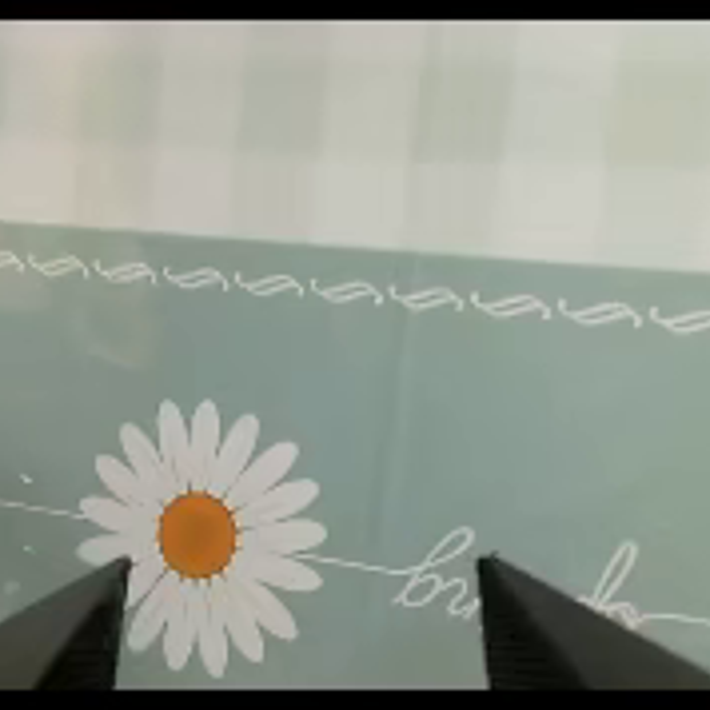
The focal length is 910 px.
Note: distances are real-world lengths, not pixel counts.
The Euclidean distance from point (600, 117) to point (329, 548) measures 21.4 cm.
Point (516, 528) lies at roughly 38.5 cm from the camera.
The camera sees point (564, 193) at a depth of 38.8 cm.
